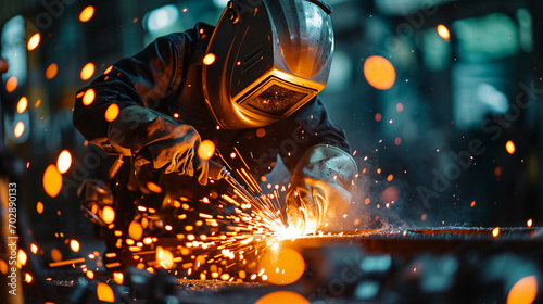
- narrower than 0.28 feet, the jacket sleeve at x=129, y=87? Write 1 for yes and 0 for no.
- 0
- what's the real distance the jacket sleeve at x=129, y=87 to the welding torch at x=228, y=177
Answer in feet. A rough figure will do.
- 1 foot
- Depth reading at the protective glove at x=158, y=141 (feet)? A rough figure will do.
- 4 feet
